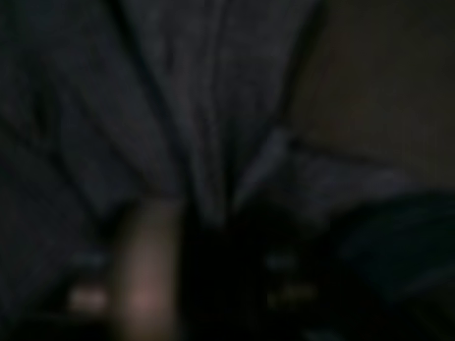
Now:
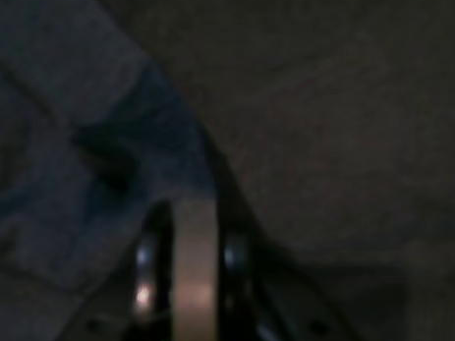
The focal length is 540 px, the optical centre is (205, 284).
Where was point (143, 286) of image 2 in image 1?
on the gripper
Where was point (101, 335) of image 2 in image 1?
on the gripper
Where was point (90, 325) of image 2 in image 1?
on the gripper
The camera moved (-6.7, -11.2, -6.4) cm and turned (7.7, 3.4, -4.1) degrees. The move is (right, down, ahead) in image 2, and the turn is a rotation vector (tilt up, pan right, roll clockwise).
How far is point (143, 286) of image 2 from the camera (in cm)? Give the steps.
Match in image 1: it moves with the camera, so can't triangulate
Estimated depth ≈ 9.3 cm
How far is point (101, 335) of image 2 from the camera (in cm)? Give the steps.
Match in image 1: it moves with the camera, so can't triangulate
Estimated depth ≈ 8.1 cm
